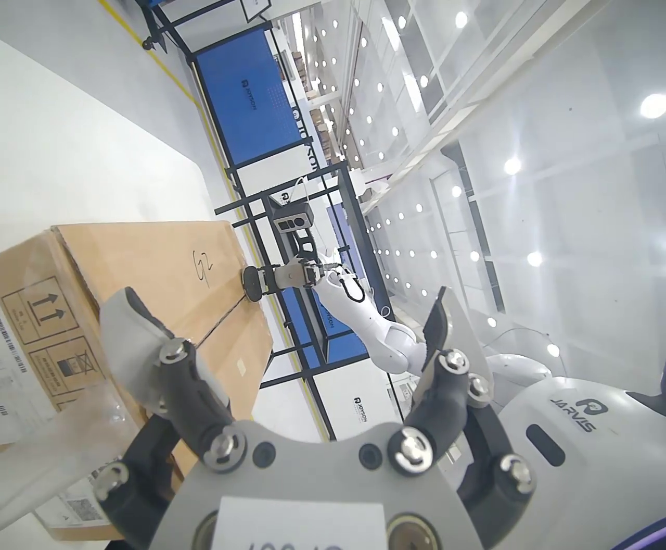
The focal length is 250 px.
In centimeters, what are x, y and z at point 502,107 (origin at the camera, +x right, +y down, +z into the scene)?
(298.3, -278.6, 379.7)

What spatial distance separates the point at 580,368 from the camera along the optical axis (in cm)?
385.1

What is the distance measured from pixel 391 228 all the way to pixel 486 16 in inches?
152.42

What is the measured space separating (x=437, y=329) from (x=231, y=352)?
242mm

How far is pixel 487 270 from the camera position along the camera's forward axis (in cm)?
466.2

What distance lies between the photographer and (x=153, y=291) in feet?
0.629

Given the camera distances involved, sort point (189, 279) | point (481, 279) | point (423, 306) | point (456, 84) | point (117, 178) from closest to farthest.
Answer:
1. point (189, 279)
2. point (117, 178)
3. point (456, 84)
4. point (481, 279)
5. point (423, 306)

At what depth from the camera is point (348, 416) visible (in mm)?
3387

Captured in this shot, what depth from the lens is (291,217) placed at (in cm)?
41.8

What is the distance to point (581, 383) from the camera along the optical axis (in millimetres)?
355

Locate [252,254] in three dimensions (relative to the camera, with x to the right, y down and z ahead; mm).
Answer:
(-821, -313, 3090)

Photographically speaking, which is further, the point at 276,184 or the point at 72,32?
the point at 276,184

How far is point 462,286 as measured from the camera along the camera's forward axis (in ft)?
16.757

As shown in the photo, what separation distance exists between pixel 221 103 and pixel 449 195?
4.225m

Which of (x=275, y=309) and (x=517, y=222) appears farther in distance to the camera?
(x=517, y=222)

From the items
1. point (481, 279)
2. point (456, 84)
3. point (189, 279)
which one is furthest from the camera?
point (481, 279)

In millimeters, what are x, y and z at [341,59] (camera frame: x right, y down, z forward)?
(426, -4107, 4453)

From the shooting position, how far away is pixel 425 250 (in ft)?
19.526

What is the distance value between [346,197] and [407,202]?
17.536 ft

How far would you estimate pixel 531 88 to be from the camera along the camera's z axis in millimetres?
3378

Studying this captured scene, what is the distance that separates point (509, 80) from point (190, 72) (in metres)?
4.650

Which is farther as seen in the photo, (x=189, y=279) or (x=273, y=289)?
(x=273, y=289)

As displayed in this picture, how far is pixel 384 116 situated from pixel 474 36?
2.035 metres
